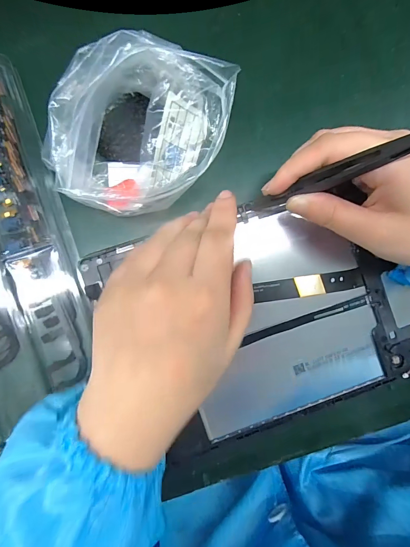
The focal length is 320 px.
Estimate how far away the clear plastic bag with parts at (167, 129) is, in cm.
20.6
